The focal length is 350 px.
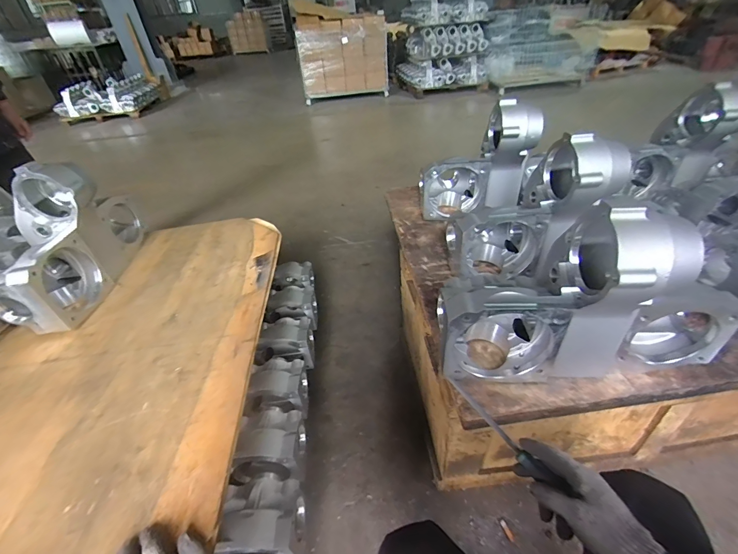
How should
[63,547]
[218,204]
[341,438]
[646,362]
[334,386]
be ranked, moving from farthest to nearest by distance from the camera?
[218,204]
[334,386]
[341,438]
[646,362]
[63,547]

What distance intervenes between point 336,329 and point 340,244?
60.9 cm

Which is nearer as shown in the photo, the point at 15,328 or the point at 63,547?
the point at 63,547

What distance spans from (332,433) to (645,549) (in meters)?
0.86

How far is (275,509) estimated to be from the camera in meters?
0.68

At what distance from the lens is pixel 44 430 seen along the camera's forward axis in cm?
62.7

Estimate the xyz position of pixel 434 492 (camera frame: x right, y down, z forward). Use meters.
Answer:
(0.177, 0.579, 0.931)

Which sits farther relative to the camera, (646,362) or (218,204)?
(218,204)

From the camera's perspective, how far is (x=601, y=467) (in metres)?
0.90

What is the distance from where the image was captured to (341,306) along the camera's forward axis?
5.118ft

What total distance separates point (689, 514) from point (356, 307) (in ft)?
3.90

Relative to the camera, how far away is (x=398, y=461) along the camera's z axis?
1.00 m

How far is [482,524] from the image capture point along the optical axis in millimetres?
870

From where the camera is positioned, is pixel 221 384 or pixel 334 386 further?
pixel 334 386

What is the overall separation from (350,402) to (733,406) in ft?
3.25

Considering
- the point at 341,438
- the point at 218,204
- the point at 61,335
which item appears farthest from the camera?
the point at 218,204

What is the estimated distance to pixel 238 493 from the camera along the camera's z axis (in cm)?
72.4

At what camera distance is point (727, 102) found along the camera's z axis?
80.8cm

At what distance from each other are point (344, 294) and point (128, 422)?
41.71 inches

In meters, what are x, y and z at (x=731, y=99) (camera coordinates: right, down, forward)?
(0.829, -0.405, 0.793)

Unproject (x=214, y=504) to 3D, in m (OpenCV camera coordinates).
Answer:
(-0.230, 0.337, 0.514)

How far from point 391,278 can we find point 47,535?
1.39 metres

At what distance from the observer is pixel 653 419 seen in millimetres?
797
